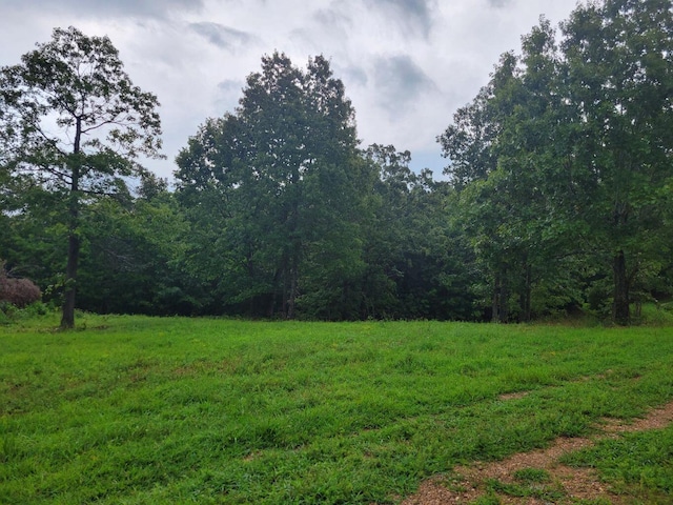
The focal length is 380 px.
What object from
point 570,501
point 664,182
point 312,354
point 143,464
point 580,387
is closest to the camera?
point 570,501

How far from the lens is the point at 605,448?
163 inches

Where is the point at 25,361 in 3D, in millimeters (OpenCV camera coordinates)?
(-6797, 2381, 8406)

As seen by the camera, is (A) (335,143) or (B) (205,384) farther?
(A) (335,143)

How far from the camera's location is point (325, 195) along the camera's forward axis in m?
18.9

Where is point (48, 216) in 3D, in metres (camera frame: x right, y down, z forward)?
(-9.64, -1.22, 12.88)

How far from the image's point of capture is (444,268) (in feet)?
90.1

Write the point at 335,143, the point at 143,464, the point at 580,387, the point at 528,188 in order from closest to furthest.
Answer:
the point at 143,464 < the point at 580,387 < the point at 528,188 < the point at 335,143

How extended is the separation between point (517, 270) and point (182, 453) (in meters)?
16.5

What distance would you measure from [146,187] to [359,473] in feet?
111

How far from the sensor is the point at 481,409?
522 cm

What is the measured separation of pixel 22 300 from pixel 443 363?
69.0ft

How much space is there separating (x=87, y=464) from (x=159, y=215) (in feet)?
41.8

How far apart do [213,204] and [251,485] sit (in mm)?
18831

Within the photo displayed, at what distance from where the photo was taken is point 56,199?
12.9 m

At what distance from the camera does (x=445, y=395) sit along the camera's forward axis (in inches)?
226

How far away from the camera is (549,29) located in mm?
14734

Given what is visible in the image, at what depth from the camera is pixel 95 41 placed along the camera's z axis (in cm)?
1362

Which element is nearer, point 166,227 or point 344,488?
point 344,488

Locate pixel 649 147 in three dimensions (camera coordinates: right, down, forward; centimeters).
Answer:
(923, -309, 1134)

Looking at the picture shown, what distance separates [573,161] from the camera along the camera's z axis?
483 inches

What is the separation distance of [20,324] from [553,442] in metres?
18.0

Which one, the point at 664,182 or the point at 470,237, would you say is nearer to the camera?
the point at 664,182
